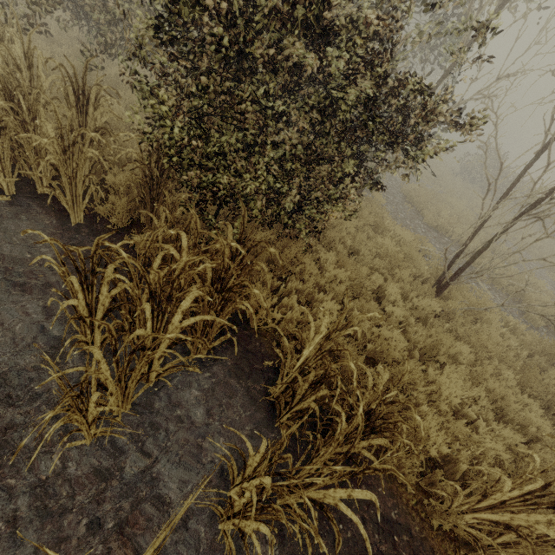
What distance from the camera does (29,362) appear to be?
9.33ft

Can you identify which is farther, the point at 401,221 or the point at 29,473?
the point at 401,221

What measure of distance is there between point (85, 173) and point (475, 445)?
7.43 m

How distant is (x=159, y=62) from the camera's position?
11.4 ft

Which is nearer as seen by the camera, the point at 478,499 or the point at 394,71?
the point at 478,499

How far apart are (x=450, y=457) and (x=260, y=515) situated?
10.1ft

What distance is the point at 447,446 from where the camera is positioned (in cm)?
380

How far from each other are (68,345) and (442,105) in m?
5.66

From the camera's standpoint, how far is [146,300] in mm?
2936

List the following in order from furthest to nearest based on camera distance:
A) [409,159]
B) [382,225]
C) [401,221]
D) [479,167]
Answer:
[479,167], [401,221], [382,225], [409,159]

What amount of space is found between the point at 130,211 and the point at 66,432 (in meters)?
3.41

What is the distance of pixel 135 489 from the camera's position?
8.18 ft

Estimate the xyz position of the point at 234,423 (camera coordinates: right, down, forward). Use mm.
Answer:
(-494, 1683, 3195)

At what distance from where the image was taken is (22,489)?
2242 mm

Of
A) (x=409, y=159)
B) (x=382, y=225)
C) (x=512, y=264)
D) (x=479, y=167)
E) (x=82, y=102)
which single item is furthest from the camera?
(x=479, y=167)

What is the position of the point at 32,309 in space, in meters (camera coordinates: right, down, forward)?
(-2.83, 0.37, 3.21)

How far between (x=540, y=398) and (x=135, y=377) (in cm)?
763

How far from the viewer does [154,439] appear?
111 inches

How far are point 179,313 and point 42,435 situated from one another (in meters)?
1.77

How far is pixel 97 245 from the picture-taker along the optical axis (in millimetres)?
2104

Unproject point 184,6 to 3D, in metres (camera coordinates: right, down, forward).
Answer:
(-0.80, -2.33, 2.39)

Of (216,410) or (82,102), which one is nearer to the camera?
(216,410)

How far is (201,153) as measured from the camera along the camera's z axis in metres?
3.30
